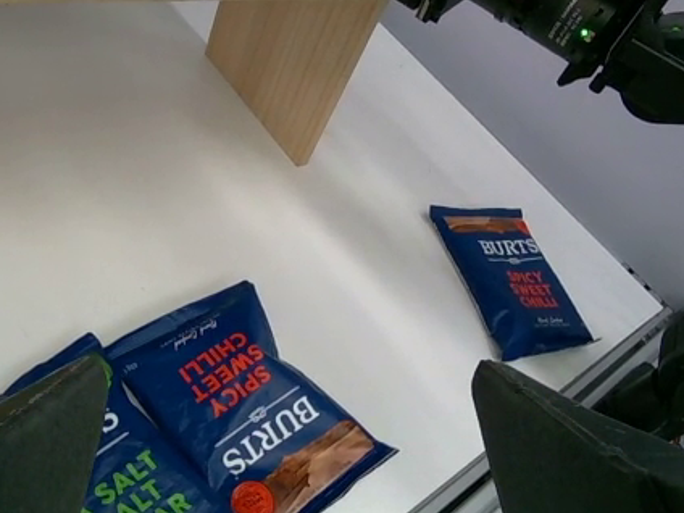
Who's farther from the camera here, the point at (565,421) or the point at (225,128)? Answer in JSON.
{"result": "point at (225,128)"}
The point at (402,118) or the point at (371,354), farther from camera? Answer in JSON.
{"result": "point at (402,118)"}
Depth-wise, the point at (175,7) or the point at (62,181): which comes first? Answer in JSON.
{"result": "point at (62,181)"}
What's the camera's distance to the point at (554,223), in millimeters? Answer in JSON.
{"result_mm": 832}
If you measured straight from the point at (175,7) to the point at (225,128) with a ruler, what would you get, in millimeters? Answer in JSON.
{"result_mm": 222}
